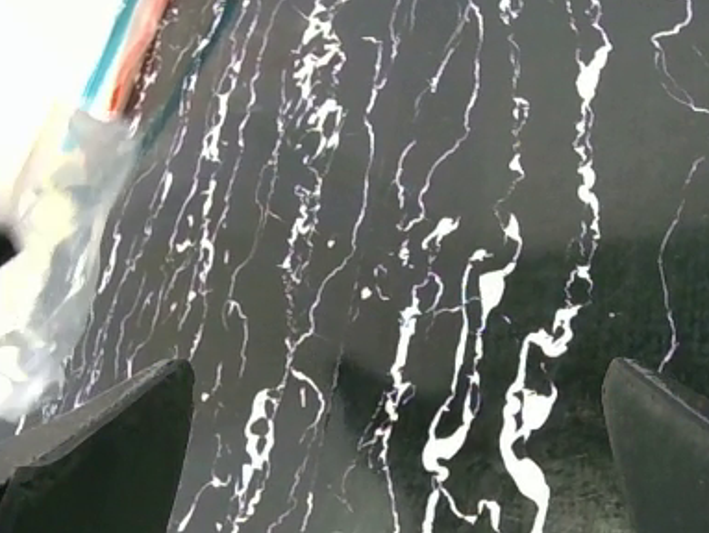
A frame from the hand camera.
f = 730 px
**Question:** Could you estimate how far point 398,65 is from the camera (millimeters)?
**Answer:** 434 mm

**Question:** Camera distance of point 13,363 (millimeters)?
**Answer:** 679 mm

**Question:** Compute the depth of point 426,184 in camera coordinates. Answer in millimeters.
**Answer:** 381 mm

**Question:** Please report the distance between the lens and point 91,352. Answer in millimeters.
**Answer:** 579 mm

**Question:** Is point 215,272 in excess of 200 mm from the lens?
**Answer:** yes

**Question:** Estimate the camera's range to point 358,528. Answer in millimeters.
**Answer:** 329 mm

